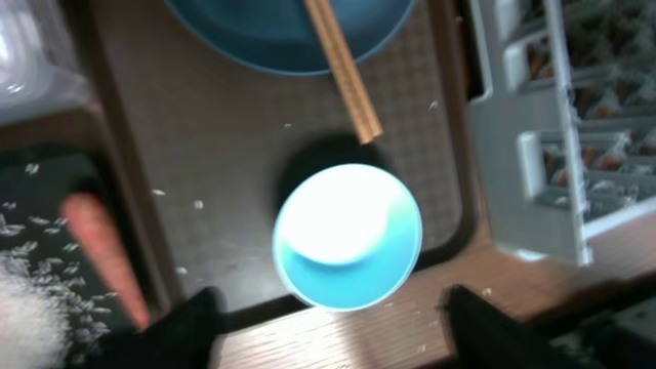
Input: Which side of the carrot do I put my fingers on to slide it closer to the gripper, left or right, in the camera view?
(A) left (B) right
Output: A
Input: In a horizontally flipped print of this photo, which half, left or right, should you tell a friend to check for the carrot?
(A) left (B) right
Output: B
